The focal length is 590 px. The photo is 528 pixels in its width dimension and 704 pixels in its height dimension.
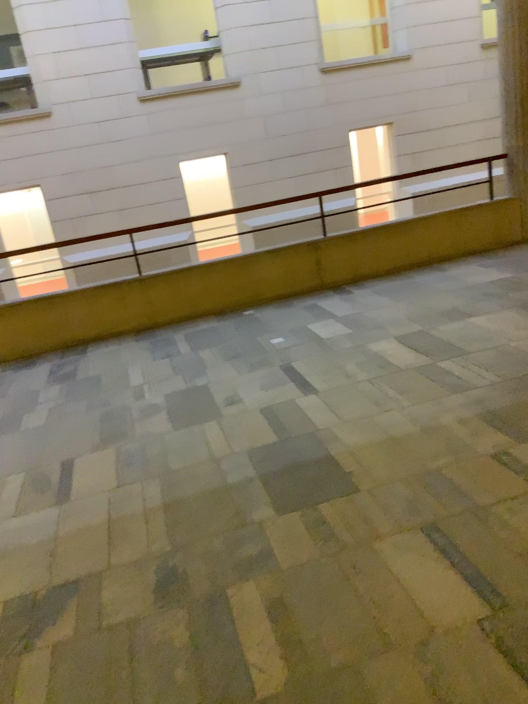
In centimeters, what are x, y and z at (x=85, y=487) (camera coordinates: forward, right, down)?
(282, -85, 69)

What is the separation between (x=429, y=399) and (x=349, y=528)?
1.13 m

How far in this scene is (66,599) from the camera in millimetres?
2072

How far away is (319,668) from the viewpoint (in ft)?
5.32

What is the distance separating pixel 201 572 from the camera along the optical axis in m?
2.10

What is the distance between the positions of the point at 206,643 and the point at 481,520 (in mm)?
1041

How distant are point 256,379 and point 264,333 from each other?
1036 mm

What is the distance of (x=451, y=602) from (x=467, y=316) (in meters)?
2.82

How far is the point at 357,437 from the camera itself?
2832 mm

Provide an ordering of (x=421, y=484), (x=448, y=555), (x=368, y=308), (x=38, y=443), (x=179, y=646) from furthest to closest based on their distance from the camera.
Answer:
1. (x=368, y=308)
2. (x=38, y=443)
3. (x=421, y=484)
4. (x=448, y=555)
5. (x=179, y=646)

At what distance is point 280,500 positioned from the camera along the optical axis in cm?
244

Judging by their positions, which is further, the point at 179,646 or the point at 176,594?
the point at 176,594

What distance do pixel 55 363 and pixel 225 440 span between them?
2434 millimetres

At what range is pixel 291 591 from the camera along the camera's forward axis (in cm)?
193

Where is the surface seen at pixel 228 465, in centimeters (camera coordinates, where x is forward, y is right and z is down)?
(280, -16, 58)

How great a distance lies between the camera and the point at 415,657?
161 cm

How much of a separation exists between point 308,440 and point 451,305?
7.31ft

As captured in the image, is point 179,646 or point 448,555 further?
point 448,555

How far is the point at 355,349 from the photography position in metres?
3.97

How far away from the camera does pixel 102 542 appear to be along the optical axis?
2.36 metres

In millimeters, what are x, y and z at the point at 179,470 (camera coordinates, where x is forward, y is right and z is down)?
(2828, -405, 608)

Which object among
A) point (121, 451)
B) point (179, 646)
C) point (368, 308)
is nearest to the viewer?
point (179, 646)

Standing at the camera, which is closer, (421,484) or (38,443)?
(421,484)
